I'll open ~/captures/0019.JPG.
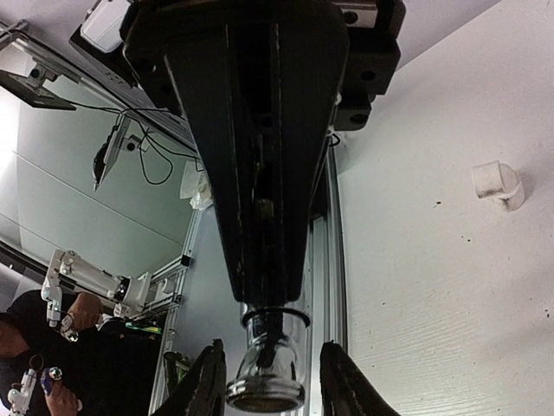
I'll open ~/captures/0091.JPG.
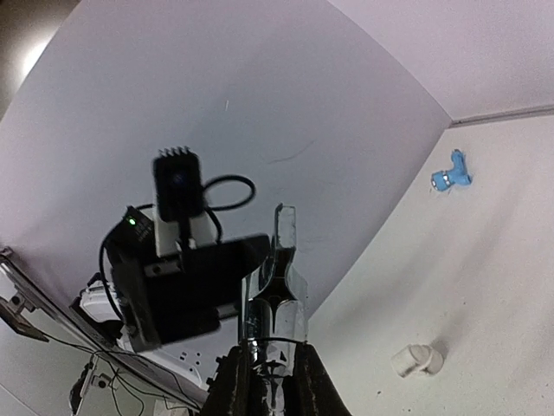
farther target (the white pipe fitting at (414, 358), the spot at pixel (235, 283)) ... the white pipe fitting at (414, 358)
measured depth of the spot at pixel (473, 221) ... 0.417 metres
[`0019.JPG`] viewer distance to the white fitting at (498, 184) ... 0.227 metres
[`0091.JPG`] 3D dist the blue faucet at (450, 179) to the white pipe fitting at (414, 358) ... 0.362 metres
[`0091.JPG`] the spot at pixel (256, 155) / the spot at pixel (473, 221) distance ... 0.454 metres
